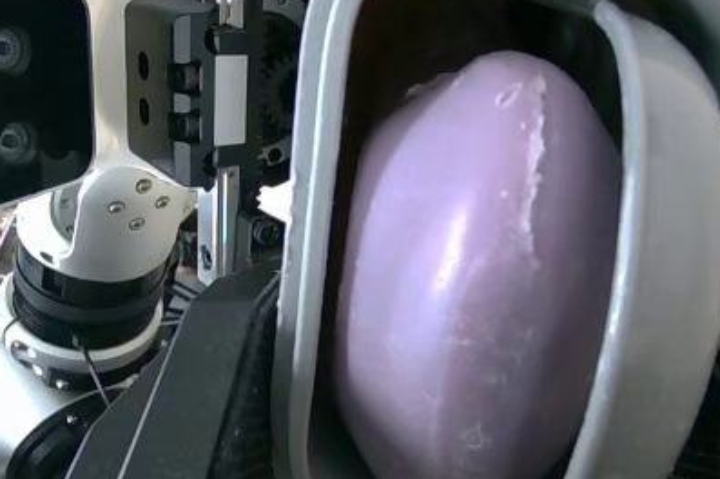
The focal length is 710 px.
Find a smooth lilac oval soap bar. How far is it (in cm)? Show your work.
Pixel: (481, 233)
Endpoints: (343, 277), (606, 311)
Apparent size = √((606 - 343)² + (311 - 277)²) = 265 px
Actual size ≈ 2.2 cm
Depth = focal length · actual size / apparent size = 710 · 2.2 / 265 = 5.9 cm
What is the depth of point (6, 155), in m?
0.135
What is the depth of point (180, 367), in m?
0.067
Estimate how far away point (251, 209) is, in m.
0.150
